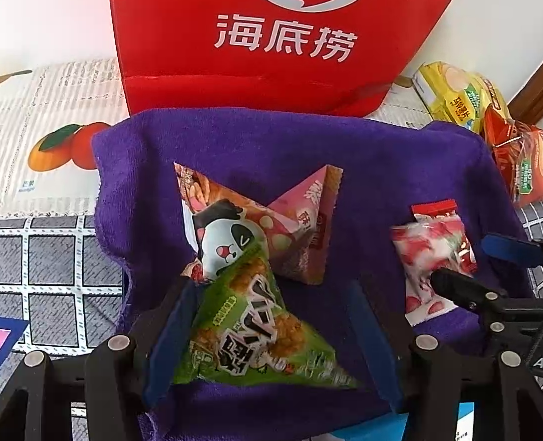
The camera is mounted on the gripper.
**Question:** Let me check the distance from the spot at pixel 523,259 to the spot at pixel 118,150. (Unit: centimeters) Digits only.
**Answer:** 29.6

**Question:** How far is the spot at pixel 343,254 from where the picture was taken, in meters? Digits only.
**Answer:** 0.215

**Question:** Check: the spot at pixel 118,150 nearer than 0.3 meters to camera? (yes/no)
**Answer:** yes

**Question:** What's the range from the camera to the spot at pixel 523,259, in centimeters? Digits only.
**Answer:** 17.1

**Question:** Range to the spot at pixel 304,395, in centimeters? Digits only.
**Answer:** 16.7

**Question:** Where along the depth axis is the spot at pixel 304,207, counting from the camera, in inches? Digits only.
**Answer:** 5.9

